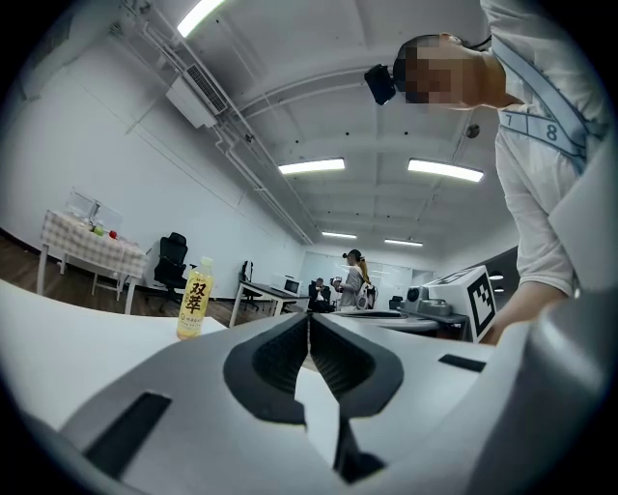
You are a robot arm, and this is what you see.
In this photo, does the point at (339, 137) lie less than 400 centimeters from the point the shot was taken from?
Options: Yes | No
Yes
